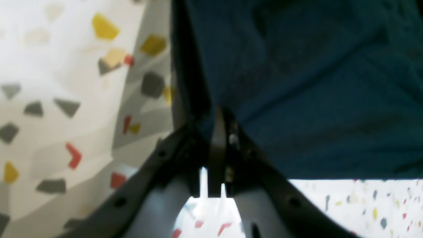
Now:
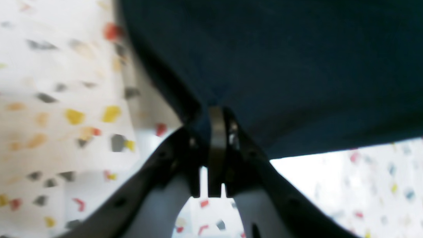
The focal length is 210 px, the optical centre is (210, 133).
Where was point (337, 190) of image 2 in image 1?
[339, 199]
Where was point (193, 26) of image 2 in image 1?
out of view
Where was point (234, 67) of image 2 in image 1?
[286, 46]
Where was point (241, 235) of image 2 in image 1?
out of view
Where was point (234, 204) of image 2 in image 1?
hidden
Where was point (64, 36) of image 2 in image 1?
out of view
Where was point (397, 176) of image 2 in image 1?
[376, 195]
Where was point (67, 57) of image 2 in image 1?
out of view
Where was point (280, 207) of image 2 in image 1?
on the gripper
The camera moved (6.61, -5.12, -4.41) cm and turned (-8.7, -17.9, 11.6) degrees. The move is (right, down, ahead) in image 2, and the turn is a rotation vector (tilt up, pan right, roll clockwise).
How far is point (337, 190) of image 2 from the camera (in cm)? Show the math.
In image 1: (339, 199)
Lens distortion: small
Corrected for the turn = (339, 199) rotated by (8.7, 17.9, -11.6) degrees = (460, 138)
Shift in x = 460 − 337 = 123 px
Pixels from centre = 460 − 210 = 250 px
Depth = (focal length × move right − pixels from centre × move ahead) ÷ shift = (210 × 6.61 − 250 × (-4.41)) ÷ 123 = (1388.1 − (-1102.5)) ÷ 123 = 2490.6 ÷ 123 = 20.2 cm
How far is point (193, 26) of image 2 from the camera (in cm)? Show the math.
In image 1: out of view, so can't triangulate
Depth ≈ 16.0 cm
